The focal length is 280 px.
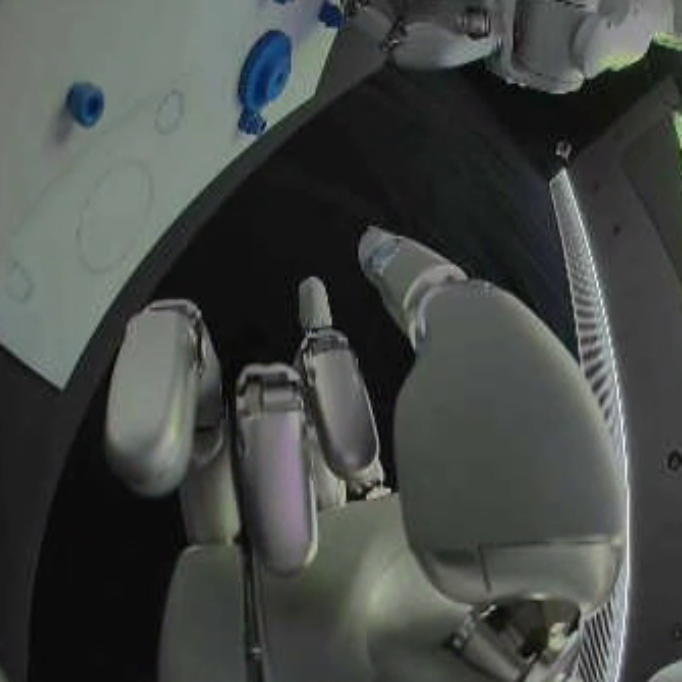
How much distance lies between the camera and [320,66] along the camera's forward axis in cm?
29.5

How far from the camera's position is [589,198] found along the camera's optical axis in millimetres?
1383

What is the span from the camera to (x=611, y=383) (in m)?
0.917

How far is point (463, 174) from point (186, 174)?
1348 millimetres

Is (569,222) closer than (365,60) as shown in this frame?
No

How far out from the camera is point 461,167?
3.896ft

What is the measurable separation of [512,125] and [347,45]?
2396 millimetres

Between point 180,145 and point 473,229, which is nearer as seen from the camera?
point 180,145

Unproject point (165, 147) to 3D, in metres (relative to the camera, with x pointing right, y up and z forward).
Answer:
(-0.127, 0.105, 0.156)

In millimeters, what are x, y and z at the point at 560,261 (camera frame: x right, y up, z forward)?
(1489, 447, 1445)

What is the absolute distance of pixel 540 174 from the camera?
1790 millimetres

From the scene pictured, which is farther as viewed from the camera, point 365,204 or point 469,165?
point 469,165

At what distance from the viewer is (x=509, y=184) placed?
139.8 centimetres

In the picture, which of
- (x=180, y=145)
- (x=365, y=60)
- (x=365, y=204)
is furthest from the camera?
(x=365, y=204)

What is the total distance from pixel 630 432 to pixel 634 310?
0.550m

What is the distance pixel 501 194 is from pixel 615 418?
115.9 cm

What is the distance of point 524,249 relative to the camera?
1233 millimetres

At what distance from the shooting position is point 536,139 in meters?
1.760

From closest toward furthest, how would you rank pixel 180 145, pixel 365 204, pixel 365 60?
1. pixel 180 145
2. pixel 365 60
3. pixel 365 204

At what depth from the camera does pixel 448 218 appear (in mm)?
1022

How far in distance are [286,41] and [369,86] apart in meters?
1.196

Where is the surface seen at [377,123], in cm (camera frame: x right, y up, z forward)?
(13.1, 74.5, 102.2)

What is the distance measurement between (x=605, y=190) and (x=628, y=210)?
1.012 ft
